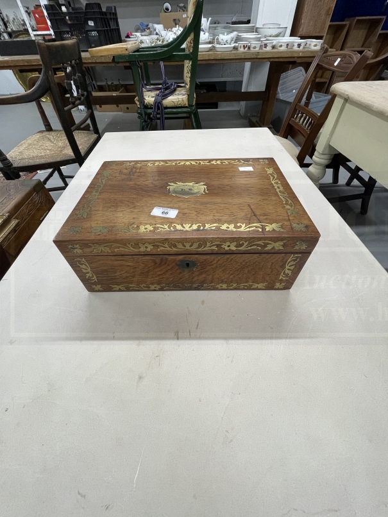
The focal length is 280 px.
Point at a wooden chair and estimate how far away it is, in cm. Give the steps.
Location: (301, 110)
Edges: (288, 151), (344, 51)
Span in pixels = √((344 - 288)² + (151 - 51)²) = 115 px
Real span ≈ 52.2 cm
Depth = focal length · real span / span in pixels = 280 · 52.2 / 115 = 127.1 cm
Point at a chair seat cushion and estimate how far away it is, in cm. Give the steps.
Location: (49, 147)
Edges: (7, 156), (96, 137)
Span in pixels = √((96 - 7)² + (156 - 137)²) = 91 px
Real span ≈ 44.8 cm
Depth = focal length · real span / span in pixels = 280 · 44.8 / 91 = 137.8 cm
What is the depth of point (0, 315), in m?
0.673
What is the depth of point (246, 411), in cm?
54.0
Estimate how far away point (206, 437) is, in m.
0.517
